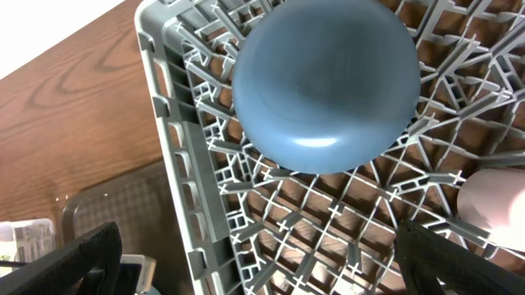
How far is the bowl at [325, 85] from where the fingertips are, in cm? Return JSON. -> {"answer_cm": 18.4}
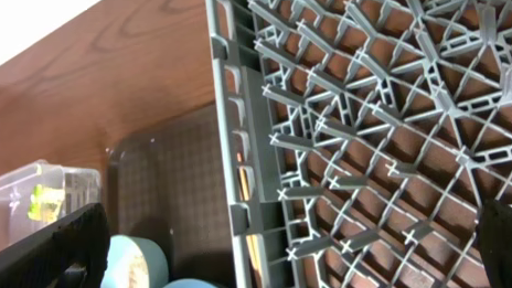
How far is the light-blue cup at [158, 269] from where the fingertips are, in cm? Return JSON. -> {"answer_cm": 3.4}
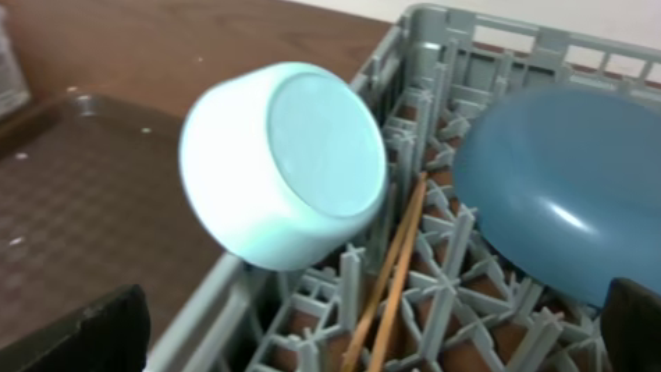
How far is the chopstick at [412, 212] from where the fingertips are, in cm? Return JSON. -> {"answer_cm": 26.9}
